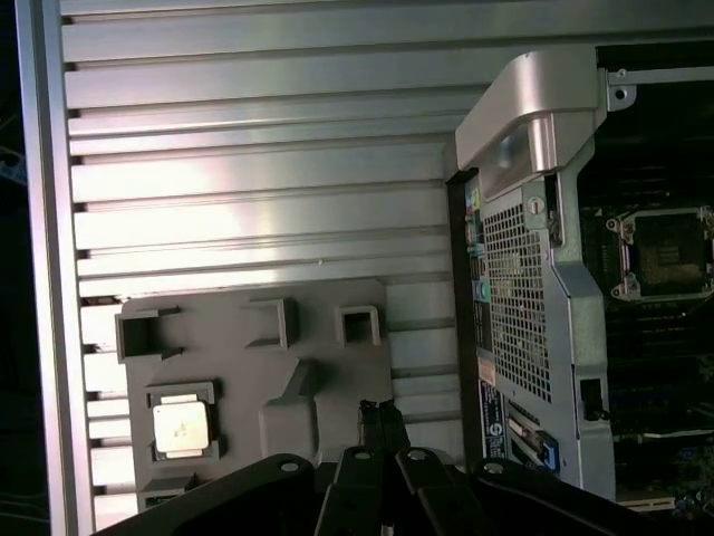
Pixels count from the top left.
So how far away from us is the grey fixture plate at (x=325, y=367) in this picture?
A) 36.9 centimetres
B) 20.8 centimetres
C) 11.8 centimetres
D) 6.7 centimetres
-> A
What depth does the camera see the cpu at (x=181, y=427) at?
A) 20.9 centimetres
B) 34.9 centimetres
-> B
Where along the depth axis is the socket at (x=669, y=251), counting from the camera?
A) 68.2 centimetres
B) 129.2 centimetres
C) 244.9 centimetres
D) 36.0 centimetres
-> D
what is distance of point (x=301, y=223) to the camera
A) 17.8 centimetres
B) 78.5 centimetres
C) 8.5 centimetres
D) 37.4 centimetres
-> D
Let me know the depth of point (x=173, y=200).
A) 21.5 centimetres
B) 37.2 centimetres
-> B
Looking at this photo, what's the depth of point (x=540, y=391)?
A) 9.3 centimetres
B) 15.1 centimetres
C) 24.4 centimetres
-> C
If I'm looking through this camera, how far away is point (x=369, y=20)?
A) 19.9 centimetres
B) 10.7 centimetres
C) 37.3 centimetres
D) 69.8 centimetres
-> C
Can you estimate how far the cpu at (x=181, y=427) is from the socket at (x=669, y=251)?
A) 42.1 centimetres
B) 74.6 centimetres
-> A
